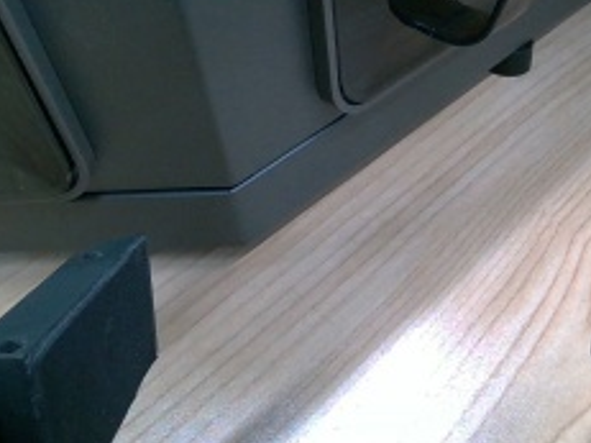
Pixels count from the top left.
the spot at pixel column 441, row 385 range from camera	174 millimetres.
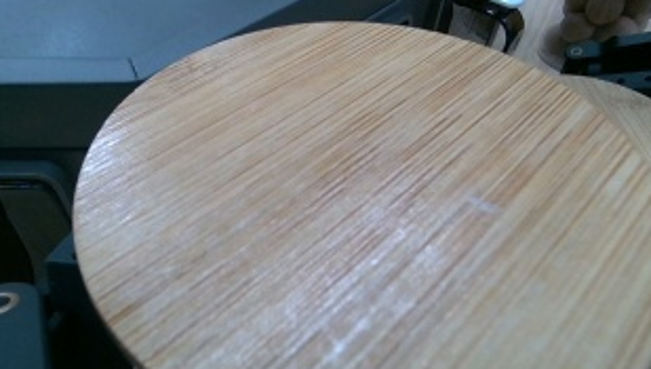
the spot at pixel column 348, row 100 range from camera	80 millimetres.
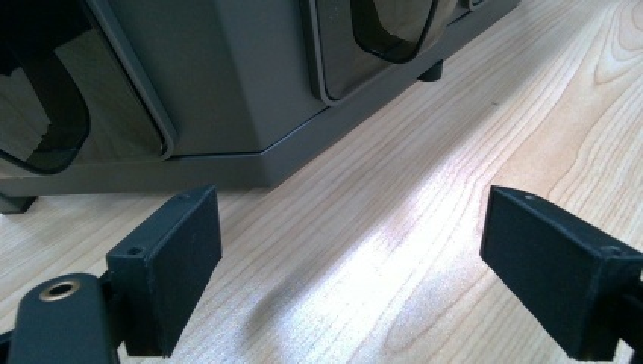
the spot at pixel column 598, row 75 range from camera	270 millimetres.
